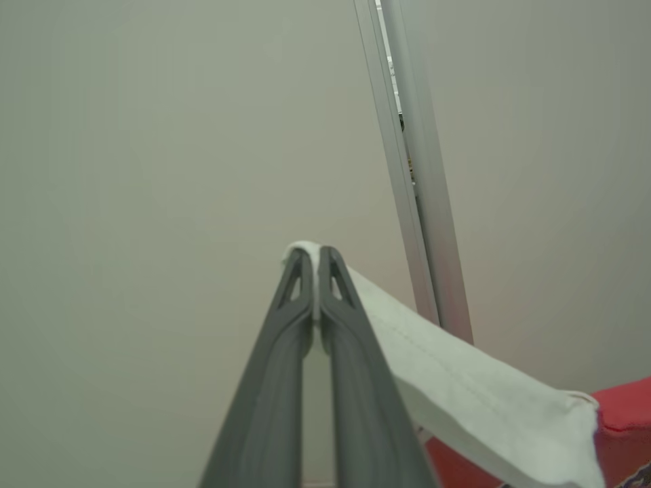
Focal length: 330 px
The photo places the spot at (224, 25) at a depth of 368 mm.
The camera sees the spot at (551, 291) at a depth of 477 mm.
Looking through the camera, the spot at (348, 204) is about 414 mm away.
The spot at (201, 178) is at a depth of 383 mm.
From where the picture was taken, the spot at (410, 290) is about 441 mm away.
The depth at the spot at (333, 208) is 411 mm.
